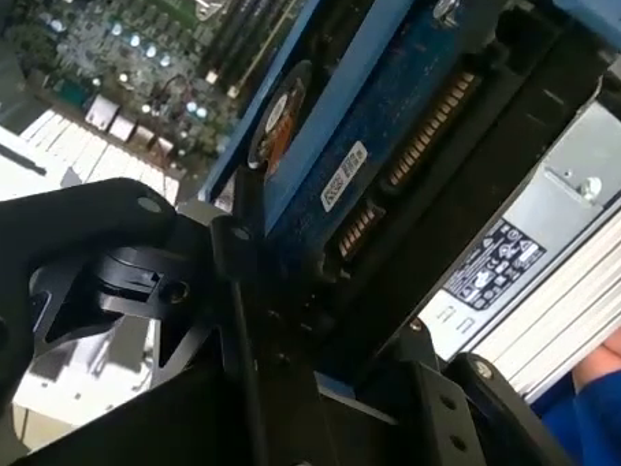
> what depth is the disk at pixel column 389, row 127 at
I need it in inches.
4 inches.
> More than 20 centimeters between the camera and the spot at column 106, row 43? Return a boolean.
True
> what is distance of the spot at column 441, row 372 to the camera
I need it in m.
0.12 meters.
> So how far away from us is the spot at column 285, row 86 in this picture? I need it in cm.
17 centimeters.
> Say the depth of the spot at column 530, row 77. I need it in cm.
9 centimeters.
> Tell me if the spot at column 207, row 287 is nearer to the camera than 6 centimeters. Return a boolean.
False
